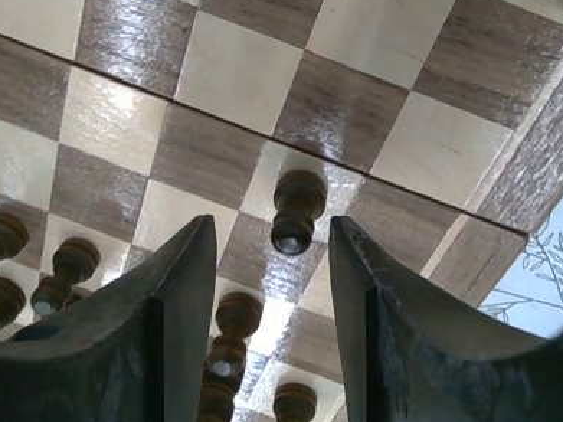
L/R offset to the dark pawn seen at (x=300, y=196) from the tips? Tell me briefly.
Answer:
About 0.009 m right.
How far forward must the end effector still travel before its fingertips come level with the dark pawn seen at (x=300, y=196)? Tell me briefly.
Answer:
0.016 m more.
